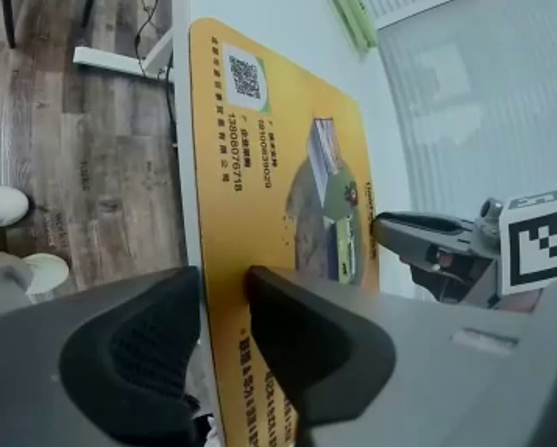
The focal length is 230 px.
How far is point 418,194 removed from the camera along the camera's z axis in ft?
1.954

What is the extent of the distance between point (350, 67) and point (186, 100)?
0.276 metres

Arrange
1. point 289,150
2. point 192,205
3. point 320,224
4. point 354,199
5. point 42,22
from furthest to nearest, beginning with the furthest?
1. point 42,22
2. point 354,199
3. point 320,224
4. point 289,150
5. point 192,205

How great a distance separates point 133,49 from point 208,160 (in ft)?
3.095

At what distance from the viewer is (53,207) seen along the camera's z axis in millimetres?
516

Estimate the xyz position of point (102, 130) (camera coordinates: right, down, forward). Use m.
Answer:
(-0.578, -0.277, 0.593)

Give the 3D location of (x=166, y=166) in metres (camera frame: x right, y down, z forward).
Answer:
(-0.417, -0.199, 0.794)

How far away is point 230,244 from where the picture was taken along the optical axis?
11.6 centimetres

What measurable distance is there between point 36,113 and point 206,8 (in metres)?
0.774

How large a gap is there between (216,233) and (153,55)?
2.485 ft

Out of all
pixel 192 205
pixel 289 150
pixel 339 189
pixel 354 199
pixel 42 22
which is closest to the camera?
pixel 192 205

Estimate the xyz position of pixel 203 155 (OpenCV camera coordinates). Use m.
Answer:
(-0.035, -0.031, 0.104)

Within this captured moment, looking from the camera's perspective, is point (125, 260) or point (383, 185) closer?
point (383, 185)

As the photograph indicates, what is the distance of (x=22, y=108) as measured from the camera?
38.5 centimetres

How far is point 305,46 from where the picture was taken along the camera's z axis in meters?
0.158

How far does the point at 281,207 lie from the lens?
137mm

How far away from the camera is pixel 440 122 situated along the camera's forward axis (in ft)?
1.681

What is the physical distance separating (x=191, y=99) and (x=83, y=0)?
103.3cm

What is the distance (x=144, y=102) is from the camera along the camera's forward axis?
27.15 inches

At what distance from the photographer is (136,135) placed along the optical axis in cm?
69.0

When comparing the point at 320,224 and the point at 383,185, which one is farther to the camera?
the point at 383,185

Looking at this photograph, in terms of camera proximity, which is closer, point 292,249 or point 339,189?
point 292,249

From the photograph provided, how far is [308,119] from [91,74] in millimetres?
848
